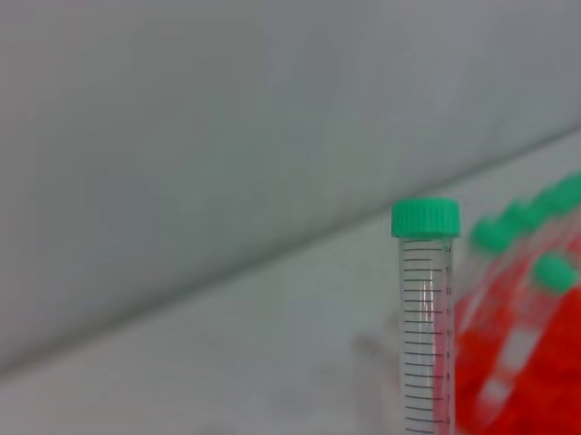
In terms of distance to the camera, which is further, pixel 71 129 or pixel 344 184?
pixel 344 184

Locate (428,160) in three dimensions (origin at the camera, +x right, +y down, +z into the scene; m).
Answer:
(0.121, -0.051, 0.526)

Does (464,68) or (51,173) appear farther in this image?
(464,68)

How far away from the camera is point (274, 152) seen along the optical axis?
0.372 m

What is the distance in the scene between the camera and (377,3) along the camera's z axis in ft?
1.164

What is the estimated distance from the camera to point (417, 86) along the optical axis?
44.0 cm

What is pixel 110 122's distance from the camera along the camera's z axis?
0.907 feet

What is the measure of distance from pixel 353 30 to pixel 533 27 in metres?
0.245

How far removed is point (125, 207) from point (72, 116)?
0.066m

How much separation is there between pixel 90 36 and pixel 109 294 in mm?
157

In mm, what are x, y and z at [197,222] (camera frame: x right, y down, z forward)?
(-57, 3, 361)

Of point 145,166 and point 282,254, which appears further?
point 282,254

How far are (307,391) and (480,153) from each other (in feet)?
1.135

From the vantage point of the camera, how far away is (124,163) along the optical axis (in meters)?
0.296

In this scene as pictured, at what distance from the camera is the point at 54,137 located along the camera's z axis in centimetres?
26.1

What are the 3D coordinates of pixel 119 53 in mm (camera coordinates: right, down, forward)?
(-74, -71, 258)

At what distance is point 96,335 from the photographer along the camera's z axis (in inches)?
14.00

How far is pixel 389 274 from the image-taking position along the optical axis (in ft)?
1.482

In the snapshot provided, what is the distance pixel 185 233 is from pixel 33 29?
0.158 meters

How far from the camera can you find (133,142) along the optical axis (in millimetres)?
292

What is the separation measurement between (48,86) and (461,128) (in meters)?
0.387
